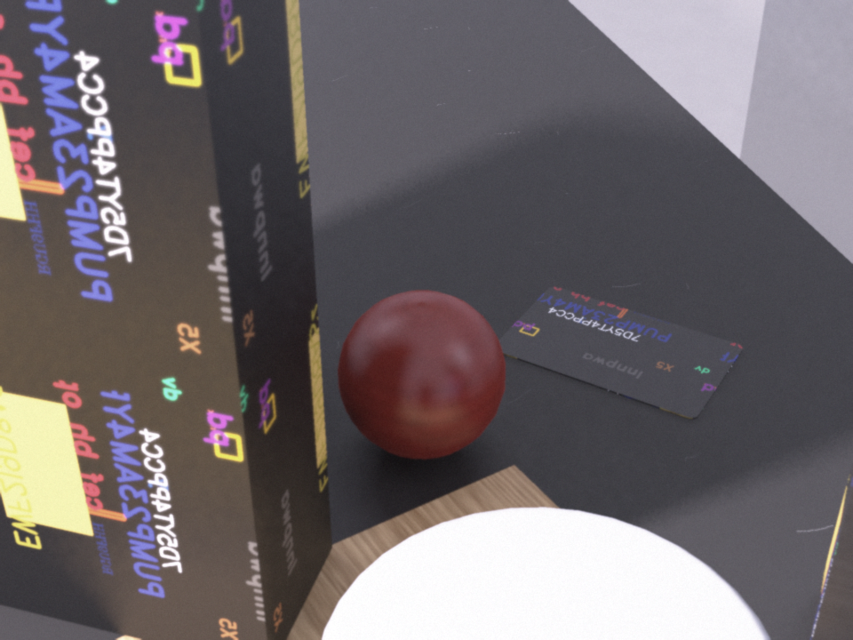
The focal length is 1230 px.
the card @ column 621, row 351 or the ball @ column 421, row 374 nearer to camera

the ball

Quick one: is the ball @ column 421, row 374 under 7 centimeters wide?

yep

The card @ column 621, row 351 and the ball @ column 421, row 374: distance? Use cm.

11.9 centimeters

